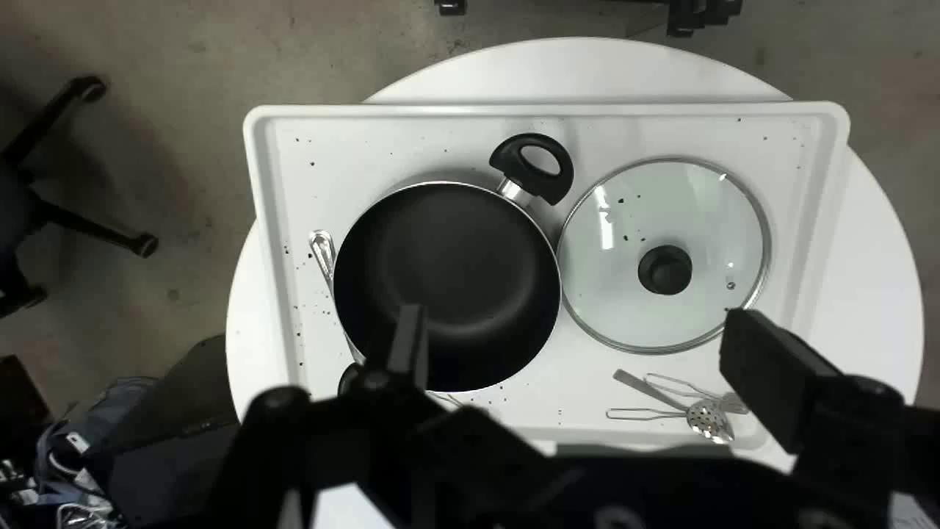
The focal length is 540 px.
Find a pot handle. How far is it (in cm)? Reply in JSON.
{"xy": [512, 162], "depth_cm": 53.0}
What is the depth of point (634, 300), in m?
0.673
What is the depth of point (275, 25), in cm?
133.3
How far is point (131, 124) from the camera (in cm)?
146.1
